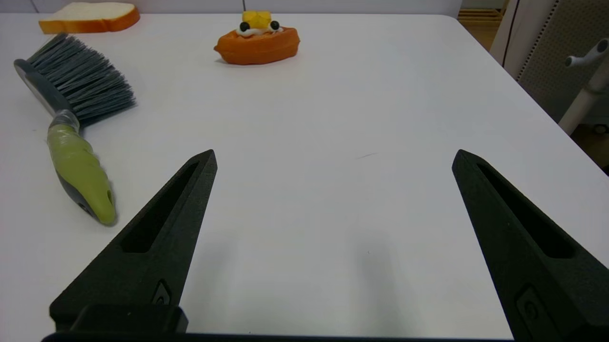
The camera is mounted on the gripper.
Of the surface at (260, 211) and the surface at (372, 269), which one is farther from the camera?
surface at (260, 211)
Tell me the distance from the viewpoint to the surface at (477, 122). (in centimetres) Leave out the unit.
30.7
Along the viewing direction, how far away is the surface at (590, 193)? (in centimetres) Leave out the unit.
23.5
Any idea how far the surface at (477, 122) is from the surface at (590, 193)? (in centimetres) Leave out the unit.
10.8
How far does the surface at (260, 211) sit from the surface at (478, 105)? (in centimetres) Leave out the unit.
26.5
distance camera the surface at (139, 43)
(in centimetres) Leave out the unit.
47.5
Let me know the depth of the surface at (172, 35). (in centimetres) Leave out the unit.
49.8
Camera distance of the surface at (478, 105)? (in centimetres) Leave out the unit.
33.1
